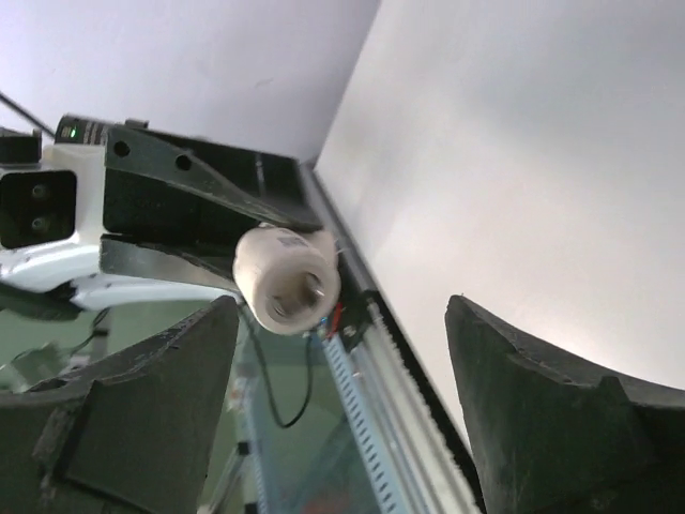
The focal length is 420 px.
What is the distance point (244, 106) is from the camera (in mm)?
711

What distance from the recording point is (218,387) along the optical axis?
126 mm

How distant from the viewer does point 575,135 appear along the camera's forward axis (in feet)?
1.019

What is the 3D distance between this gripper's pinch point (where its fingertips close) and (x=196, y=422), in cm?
6.2

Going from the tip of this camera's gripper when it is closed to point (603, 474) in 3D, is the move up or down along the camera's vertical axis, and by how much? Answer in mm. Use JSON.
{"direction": "down", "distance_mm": 17}

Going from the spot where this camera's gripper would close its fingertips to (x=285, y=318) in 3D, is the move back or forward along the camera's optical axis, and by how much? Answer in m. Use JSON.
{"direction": "forward", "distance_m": 0.025}

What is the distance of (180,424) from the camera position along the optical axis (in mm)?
96

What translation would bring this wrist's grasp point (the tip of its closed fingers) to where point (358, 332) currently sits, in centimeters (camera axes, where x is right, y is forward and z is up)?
(1.7, 38.2, -7.9)

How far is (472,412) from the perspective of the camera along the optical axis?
0.390 feet

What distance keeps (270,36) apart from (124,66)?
22.4cm

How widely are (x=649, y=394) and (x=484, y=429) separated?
2.05 inches

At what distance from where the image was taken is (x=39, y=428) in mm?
51

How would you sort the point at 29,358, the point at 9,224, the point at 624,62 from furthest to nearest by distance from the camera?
the point at 29,358, the point at 624,62, the point at 9,224

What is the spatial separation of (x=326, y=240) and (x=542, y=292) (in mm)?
207

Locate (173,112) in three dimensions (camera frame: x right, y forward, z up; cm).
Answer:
(-28.3, 68.4, 23.7)

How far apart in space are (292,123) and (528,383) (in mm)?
733

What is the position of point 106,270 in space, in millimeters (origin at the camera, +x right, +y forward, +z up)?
(-132, 229, -8)

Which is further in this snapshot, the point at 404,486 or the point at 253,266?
the point at 404,486

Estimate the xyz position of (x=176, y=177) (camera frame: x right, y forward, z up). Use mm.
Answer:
(-85, 209, 40)

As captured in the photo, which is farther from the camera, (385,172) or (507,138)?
(385,172)

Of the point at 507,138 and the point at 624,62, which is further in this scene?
the point at 507,138

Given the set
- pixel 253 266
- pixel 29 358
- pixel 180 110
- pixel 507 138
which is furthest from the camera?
pixel 29 358

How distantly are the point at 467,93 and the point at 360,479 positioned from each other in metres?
0.448

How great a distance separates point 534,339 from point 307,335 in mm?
591

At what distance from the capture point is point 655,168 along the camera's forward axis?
25.9 cm

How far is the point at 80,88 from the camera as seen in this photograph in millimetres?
622

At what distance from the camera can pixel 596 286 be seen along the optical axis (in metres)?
0.281
